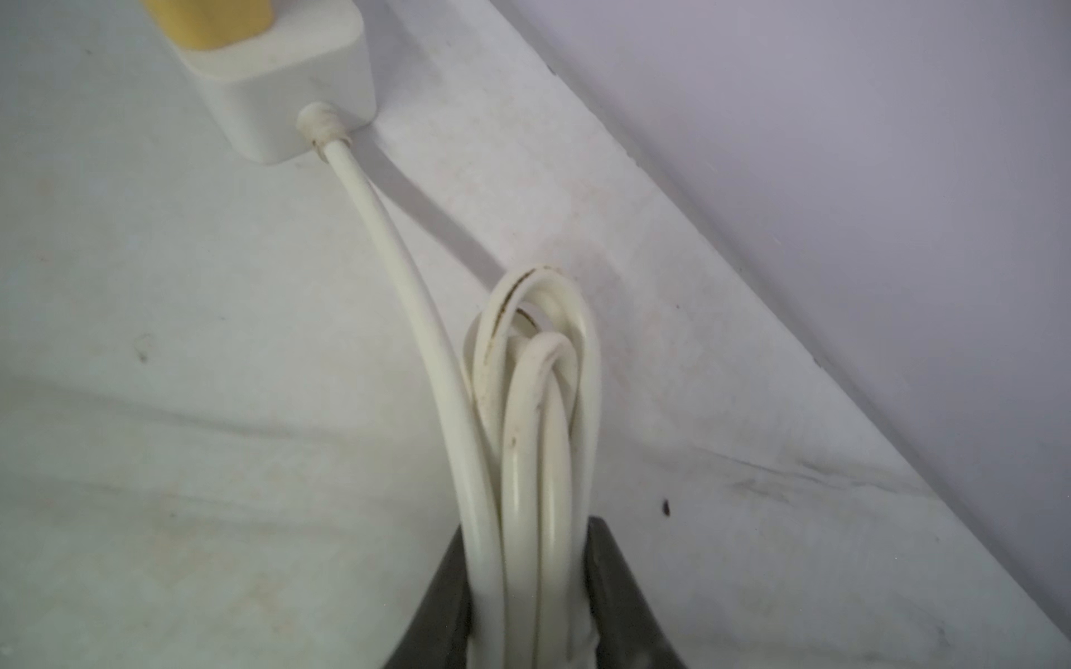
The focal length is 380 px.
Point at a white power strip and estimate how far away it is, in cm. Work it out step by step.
Pixel: (258, 80)
Edges: (210, 110), (366, 46)
Size in the image = sqrt((366 - 210)^2 + (110 - 46)^2) = 169 px
Real size: about 4.6 cm
Distance = focal length * real size / size in the image = 380 * 4.6 / 169 = 10.3 cm
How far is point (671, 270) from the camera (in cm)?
15.7
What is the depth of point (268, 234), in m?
0.112
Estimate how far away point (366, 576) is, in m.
0.100
